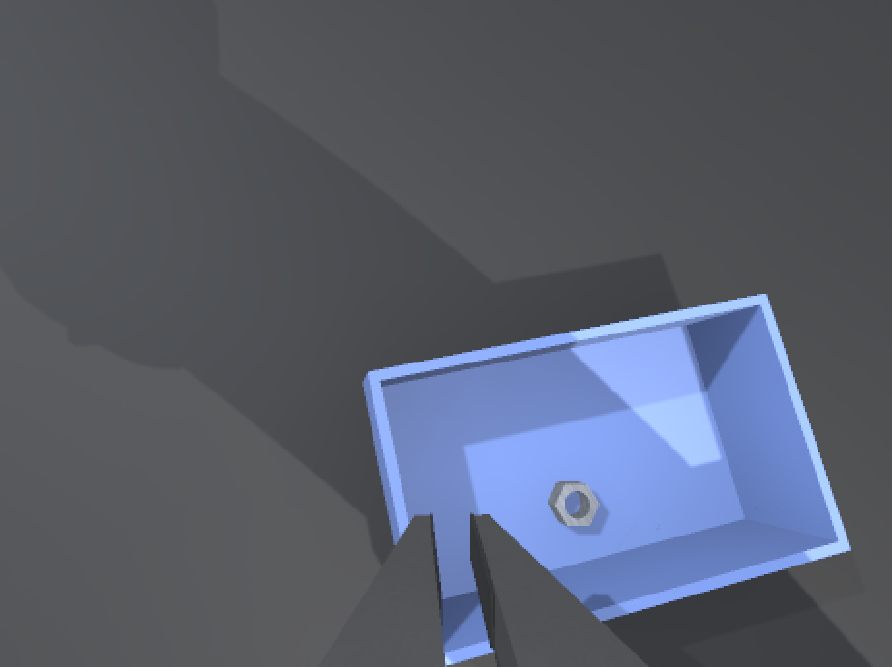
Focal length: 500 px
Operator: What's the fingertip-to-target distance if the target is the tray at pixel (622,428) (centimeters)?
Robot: Approximately 10.3 centimeters.
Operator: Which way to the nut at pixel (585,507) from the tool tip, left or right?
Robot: The answer is right.
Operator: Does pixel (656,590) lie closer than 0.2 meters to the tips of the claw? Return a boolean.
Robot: true
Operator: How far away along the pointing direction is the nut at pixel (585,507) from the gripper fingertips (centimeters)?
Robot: Something like 6.5 centimeters.
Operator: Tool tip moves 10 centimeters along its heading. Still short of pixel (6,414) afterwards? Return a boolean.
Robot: false
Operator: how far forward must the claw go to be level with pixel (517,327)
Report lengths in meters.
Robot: Something like 0.089 meters.
